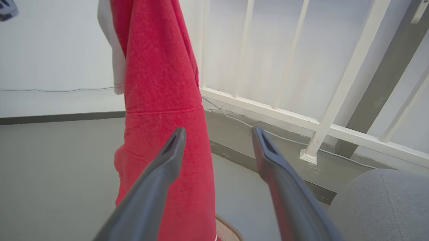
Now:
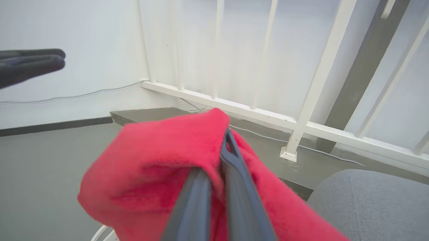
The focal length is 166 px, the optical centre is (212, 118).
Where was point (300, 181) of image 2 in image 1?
[321, 183]
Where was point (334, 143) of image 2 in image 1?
[356, 147]
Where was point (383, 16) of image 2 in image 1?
[413, 21]
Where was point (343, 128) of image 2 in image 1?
[365, 132]
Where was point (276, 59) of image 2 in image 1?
[298, 61]
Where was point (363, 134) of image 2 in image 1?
[388, 139]
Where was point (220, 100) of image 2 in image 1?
[241, 98]
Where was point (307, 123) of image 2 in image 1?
[330, 124]
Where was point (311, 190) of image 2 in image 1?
[335, 193]
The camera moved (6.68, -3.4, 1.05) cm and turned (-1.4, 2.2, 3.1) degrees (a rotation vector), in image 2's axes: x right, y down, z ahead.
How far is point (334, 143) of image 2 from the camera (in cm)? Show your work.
Match in image 1: (356, 147)
Lens distortion: too large to triangulate
Depth ≈ 80.1 cm
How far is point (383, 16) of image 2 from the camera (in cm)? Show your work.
Match in image 1: (413, 21)
Lens distortion: too large to triangulate
Depth ≈ 48.4 cm
